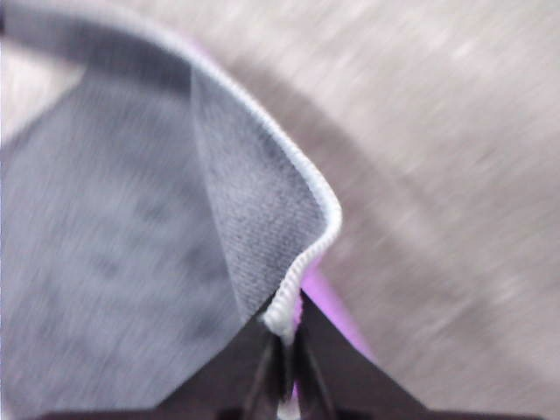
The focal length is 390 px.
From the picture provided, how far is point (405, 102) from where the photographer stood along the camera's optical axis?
0.20 meters

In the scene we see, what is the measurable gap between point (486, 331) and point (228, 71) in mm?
179

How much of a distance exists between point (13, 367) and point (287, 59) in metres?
0.21

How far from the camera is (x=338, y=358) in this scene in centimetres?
8.3

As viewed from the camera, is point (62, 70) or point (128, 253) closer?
point (128, 253)

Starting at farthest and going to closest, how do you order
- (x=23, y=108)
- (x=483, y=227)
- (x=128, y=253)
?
(x=23, y=108) → (x=128, y=253) → (x=483, y=227)

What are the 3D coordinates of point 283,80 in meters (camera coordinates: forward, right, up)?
(0.212, -0.002, 0.069)

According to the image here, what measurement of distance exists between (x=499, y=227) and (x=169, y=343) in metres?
0.15

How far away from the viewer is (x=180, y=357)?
0.18 meters

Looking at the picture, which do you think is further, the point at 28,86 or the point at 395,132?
the point at 28,86

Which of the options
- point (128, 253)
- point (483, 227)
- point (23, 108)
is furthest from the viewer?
point (23, 108)

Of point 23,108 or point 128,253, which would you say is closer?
point 128,253

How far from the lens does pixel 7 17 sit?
0.811 ft

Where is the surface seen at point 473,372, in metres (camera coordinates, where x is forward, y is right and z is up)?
(0.158, 0.074, -0.065)

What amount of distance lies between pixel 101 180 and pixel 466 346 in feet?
0.63

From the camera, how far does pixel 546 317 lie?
160 millimetres

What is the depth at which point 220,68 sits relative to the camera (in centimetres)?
22.0

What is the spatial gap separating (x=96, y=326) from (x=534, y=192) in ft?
0.69

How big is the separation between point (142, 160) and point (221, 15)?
0.321ft

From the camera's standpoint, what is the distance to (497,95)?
0.19 meters

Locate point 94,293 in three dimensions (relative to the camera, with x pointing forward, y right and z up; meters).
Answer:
(0.193, -0.094, -0.041)

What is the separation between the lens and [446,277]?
0.17 m

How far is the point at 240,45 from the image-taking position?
223mm
